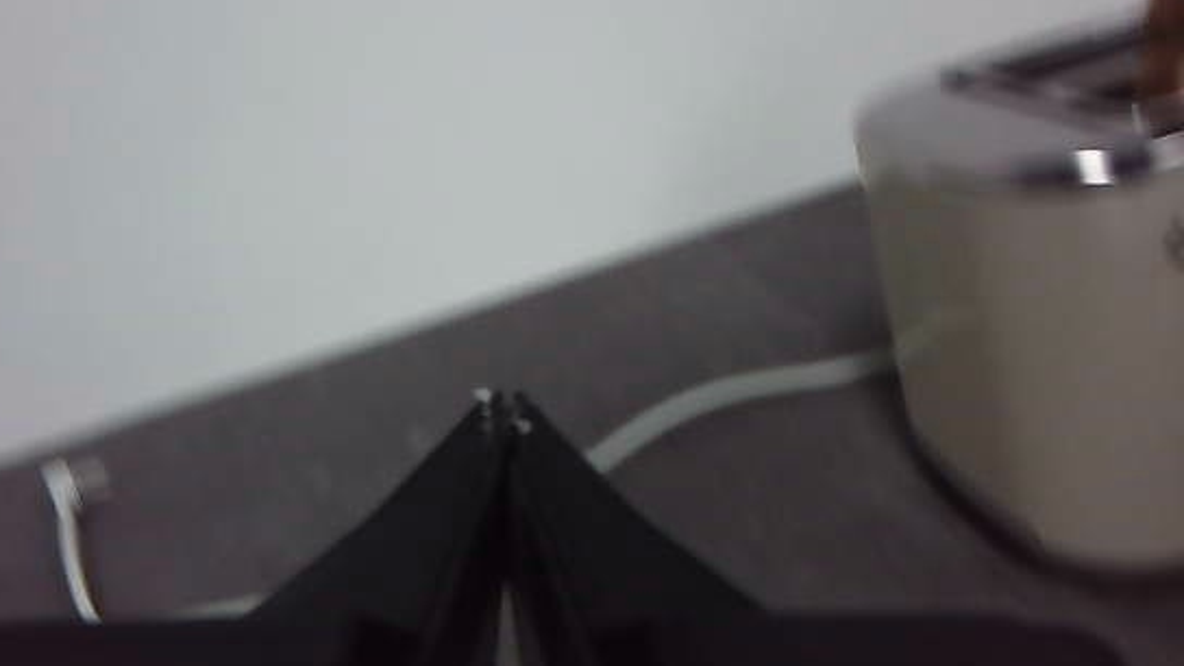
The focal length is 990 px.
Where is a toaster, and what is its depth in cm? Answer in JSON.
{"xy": [1021, 177], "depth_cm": 31.7}
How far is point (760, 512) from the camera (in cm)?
47.4
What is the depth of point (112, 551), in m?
0.619
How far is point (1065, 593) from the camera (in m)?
0.377
